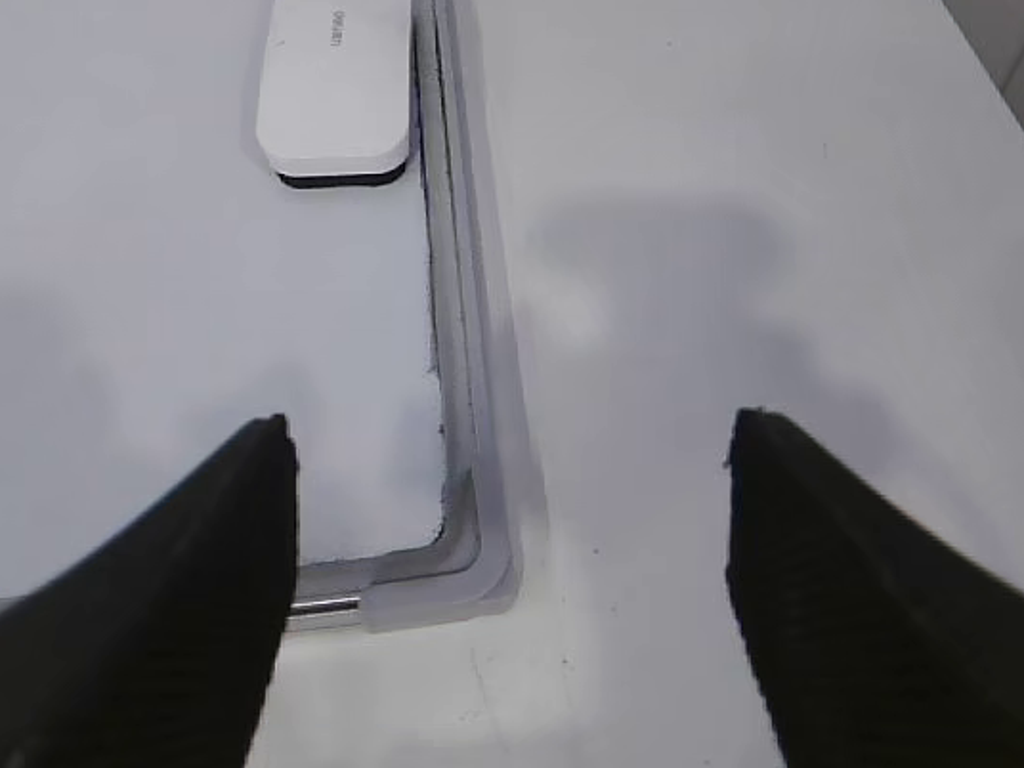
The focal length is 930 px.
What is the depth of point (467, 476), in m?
0.312
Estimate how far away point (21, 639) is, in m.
0.072
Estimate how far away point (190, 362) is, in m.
0.345
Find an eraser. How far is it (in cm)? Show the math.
Pixel: (339, 67)
Edges: (263, 65), (412, 67)
Span in the image = sqrt((412 - 263)**2 + (67 - 65)**2) = 149 px
Actual span ~ 6.2 cm
Distance = focal length * actual span / span in the image = 930 * 6.2 / 149 = 38.7 cm
